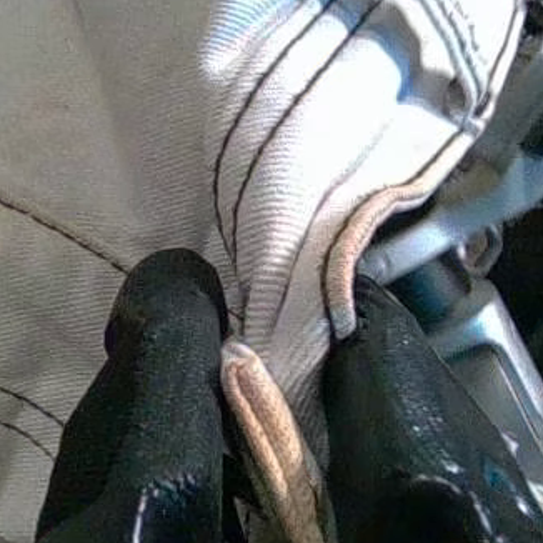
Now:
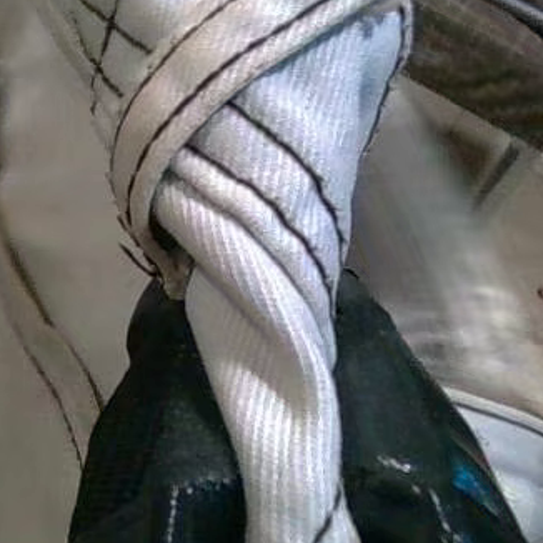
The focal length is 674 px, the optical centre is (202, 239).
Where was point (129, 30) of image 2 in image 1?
moved
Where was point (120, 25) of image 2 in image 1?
moved
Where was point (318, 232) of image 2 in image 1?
moved
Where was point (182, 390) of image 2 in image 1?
on the gripper
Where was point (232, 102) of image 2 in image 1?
moved
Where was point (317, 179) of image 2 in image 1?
moved
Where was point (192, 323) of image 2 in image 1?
on the gripper
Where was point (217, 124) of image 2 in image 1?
moved
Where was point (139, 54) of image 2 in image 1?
moved
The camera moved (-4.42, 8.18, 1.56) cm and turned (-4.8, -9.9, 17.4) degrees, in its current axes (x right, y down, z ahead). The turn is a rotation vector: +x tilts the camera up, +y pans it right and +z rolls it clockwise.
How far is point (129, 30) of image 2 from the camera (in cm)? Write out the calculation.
Same point in image 1: it moved, so can't triangulate
Depth by eye ≈ 7.5 cm
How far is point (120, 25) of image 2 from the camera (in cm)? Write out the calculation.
Same point in image 1: it moved, so can't triangulate
Depth by eye ≈ 7.7 cm
